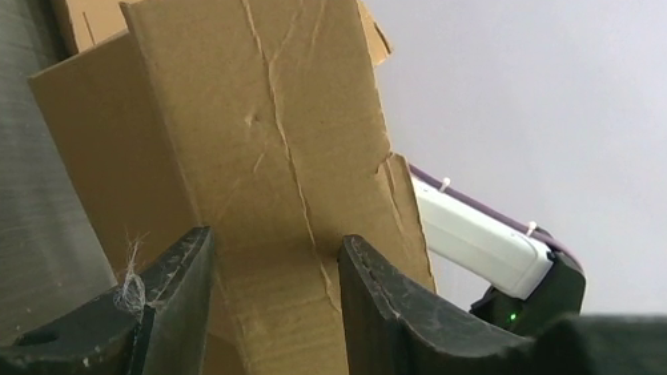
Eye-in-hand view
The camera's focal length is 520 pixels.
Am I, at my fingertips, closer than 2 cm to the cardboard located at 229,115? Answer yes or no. no
